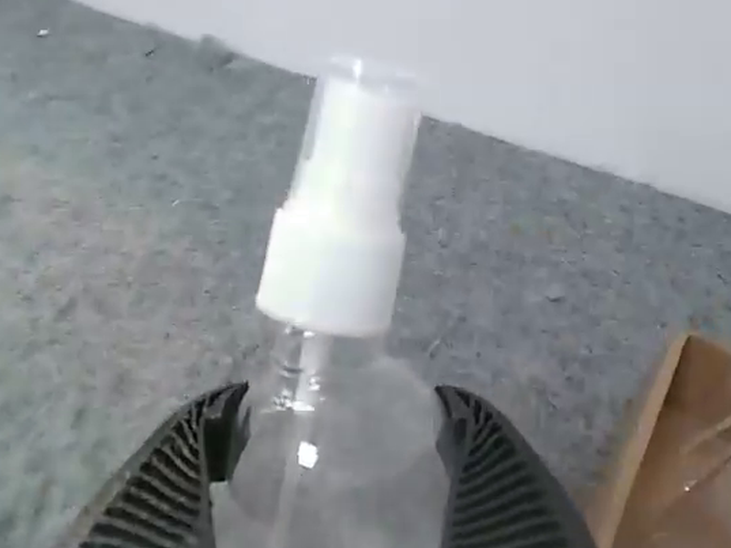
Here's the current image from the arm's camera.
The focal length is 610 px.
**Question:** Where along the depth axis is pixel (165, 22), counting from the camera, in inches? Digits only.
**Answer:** 21.9

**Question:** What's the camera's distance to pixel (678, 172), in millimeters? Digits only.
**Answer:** 462

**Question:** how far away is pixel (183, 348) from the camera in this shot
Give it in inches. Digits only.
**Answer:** 13.7

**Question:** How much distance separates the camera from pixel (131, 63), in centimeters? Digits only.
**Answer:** 50.2

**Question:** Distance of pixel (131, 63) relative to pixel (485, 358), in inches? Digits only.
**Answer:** 14.5

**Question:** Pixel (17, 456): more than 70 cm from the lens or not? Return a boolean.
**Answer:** False

